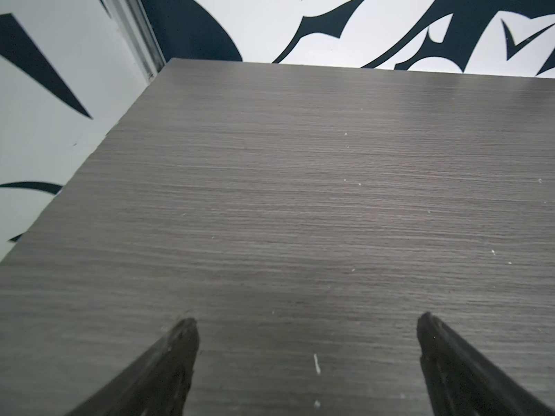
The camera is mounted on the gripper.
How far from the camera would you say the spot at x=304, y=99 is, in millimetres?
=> The spot at x=304, y=99 lies at roughly 313 millimetres from the camera.
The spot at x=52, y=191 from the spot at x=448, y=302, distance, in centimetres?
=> The spot at x=448, y=302 lies at a distance from the spot at x=52, y=191 of about 41.5 centimetres.
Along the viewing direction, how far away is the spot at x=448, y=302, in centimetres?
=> The spot at x=448, y=302 lies at roughly 15.2 centimetres from the camera.
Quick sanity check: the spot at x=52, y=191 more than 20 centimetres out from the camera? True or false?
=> True.
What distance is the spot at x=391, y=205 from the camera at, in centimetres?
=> The distance from the camera to the spot at x=391, y=205 is 20.2 centimetres.
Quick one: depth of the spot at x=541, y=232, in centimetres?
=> From the lens, the spot at x=541, y=232 is about 17.2 centimetres away.
